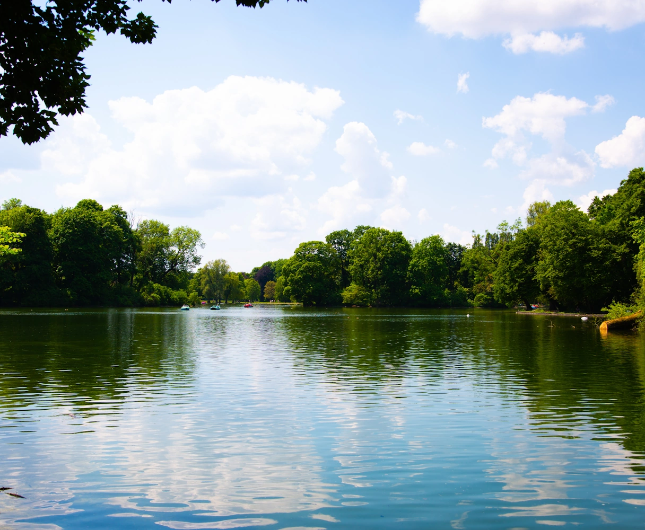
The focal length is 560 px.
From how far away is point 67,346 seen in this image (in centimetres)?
3206

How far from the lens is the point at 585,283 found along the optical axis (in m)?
74.2

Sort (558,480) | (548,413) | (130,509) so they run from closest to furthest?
(130,509), (558,480), (548,413)

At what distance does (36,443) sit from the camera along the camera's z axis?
11.8 m

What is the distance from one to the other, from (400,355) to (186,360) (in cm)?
1117

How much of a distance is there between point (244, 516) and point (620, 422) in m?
10.4

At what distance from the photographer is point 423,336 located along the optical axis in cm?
4384

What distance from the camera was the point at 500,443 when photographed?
12.0 meters

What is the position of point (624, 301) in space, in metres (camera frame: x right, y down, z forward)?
(36.81, 4.50, 68.12)

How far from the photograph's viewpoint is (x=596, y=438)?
12484 mm

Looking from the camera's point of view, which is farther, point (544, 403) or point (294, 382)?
point (294, 382)

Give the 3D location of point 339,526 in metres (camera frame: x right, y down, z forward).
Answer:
(0.24, 3.57, 7.62)

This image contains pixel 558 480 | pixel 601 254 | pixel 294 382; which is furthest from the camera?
pixel 601 254

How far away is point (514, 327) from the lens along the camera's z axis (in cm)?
5469

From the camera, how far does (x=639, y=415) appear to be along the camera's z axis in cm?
1463

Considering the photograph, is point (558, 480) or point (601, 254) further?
point (601, 254)

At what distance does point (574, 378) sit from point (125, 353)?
71.2 feet

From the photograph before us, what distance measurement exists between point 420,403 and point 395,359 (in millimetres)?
11524

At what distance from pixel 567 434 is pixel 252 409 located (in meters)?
8.19

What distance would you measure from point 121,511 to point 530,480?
6.67m

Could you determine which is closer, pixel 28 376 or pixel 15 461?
pixel 15 461

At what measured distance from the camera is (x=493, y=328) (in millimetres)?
54438

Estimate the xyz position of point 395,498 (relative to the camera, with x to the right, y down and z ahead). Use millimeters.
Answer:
(1133, 3631, 8672)
